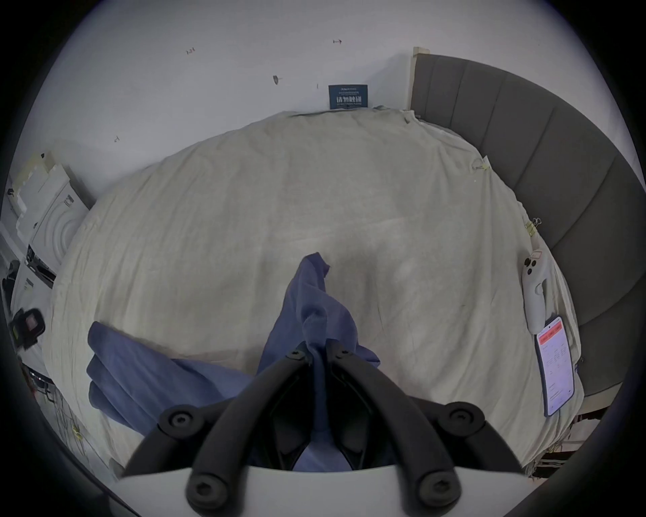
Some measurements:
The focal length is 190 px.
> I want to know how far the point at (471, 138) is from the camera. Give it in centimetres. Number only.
35.0
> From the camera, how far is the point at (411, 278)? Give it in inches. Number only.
8.8
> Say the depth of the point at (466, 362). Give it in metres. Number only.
0.163
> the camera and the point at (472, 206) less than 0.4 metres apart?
Yes.
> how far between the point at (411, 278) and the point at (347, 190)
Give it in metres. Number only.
0.183
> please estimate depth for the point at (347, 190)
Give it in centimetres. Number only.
31.4
